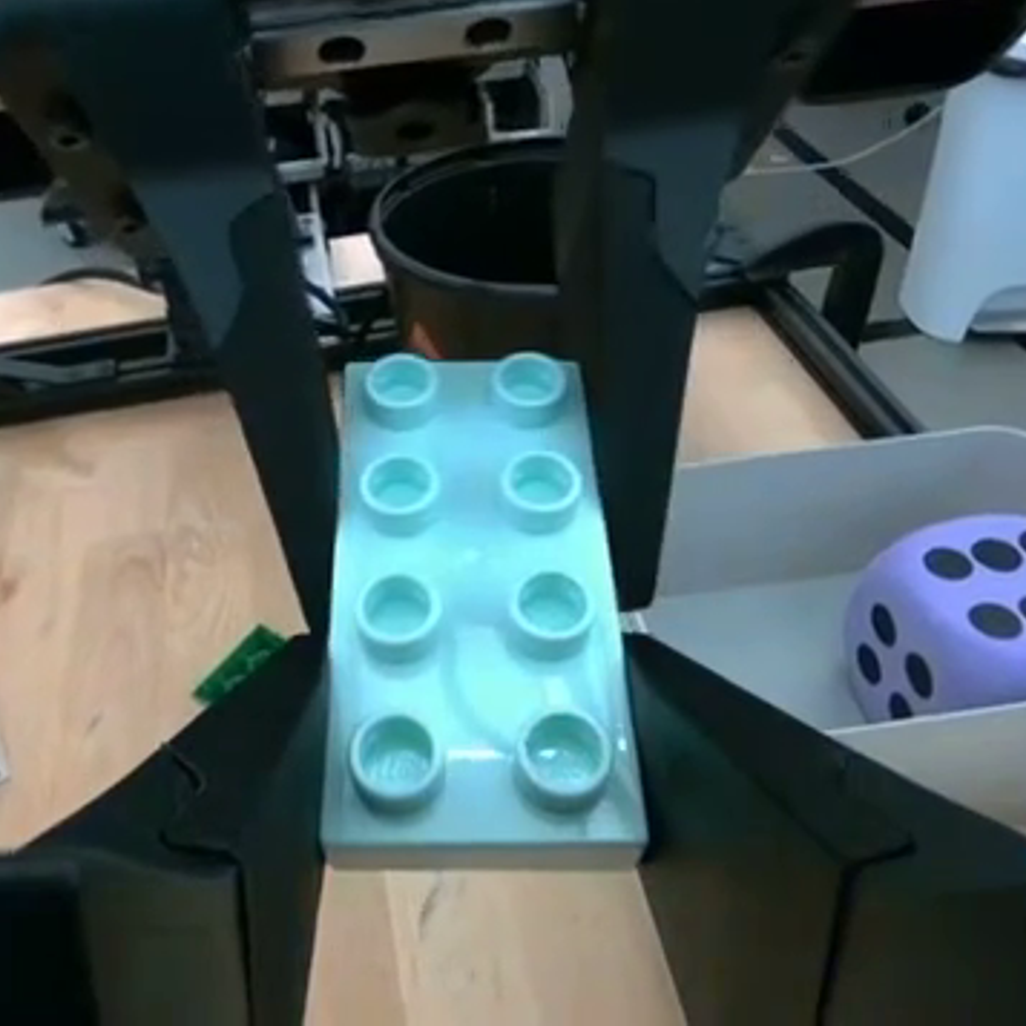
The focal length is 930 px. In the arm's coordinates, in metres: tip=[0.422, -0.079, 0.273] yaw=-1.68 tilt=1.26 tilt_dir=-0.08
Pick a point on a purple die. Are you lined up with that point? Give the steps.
Purple die: pixel (1001, 613)
Spot straight below the gripper: (473, 672)
Offset right in the picture ≈ 0.191 m
Offset up in the picture ≈ 0.159 m
Picture right, in the arm's axes = (cos(yaw), sin(yaw)) = (cos(-1.68), sin(-1.68)) = (-0.109, -0.994)
Picture up, in the arm's axes = (-sin(yaw), cos(yaw)) = (0.994, -0.109)
Move = offset right * picture right + offset up * picture up = 0.191 * (-0.109, -0.994) + 0.159 * (0.994, -0.109) = (0.137, -0.207) m
Goal = tip + move = (0.422, -0.079) + (0.137, -0.207) = (0.559, -0.286) m
Distance to move = sqrt(0.137^2 + (-0.207)^2) = 0.248 m
Lined up (within 0.02 m)? 0.248 >= 0.02, so no
